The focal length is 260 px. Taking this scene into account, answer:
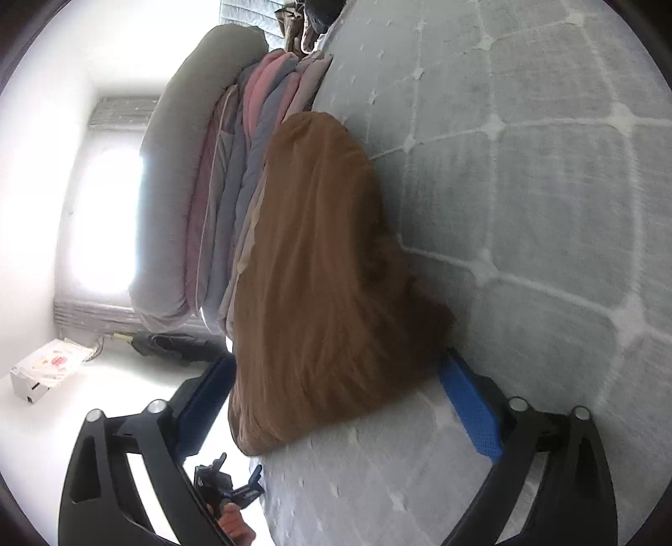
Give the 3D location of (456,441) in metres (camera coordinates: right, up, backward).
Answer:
(0.054, -0.072, -0.092)

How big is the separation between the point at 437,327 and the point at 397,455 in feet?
0.268

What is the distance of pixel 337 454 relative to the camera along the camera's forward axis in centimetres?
18.8

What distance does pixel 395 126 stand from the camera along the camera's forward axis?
17.6cm

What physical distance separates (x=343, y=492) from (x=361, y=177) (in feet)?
0.790

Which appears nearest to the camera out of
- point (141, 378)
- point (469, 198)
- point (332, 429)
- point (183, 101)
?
point (469, 198)

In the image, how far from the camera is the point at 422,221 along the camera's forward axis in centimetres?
14.1

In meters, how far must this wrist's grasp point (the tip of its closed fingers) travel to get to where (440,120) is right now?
0.150

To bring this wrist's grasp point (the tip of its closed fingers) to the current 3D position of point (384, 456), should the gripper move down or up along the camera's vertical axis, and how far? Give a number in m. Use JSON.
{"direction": "down", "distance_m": 0.074}

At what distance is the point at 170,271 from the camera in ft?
2.258

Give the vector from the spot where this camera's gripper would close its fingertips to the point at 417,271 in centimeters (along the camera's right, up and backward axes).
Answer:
(4.3, 4.2, -1.1)

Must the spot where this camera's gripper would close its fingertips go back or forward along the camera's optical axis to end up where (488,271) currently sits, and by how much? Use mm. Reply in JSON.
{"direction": "back", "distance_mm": 31}

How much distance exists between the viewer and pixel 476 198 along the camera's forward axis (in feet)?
0.350

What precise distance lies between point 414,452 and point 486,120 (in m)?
0.179

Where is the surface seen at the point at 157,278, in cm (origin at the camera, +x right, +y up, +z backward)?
(-56.1, 0.9, -67.1)

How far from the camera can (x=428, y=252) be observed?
0.135 metres

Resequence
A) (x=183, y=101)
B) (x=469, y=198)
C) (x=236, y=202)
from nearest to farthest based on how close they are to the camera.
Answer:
(x=469, y=198)
(x=183, y=101)
(x=236, y=202)

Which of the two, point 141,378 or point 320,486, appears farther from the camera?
point 141,378

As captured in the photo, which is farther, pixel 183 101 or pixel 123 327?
pixel 123 327

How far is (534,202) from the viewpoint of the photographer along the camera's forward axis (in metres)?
0.078

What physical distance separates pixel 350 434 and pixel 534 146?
0.707 ft

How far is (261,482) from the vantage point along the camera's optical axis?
470mm

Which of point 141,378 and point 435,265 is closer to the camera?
point 435,265

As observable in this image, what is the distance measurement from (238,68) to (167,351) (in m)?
2.348

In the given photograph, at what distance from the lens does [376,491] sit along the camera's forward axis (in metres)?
0.131

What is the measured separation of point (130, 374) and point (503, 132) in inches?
104.21

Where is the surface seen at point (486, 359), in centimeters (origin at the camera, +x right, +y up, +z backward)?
(6.2, -3.2, -9.2)
